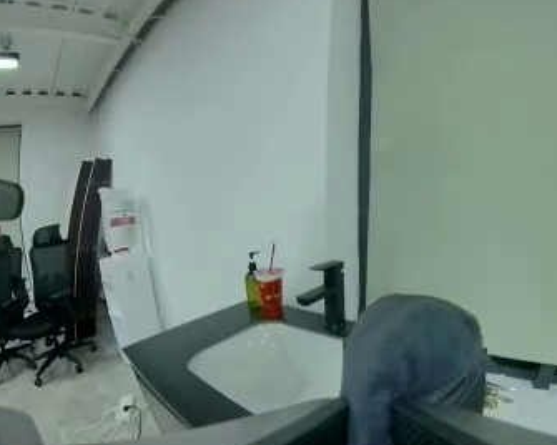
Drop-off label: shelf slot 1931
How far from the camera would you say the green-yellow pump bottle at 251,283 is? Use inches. 31.2
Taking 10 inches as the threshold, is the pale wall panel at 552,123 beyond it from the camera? yep
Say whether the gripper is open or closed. The gripper looks closed on a soft blue-grey cloth.
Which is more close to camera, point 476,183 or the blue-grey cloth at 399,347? blue-grey cloth at 399,347
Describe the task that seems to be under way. The gripper seems to be handling a cloth near a sink, perhaps to wipe the counter.
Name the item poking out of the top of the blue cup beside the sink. The cup is red, with a red straw.
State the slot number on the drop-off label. Slot 1931
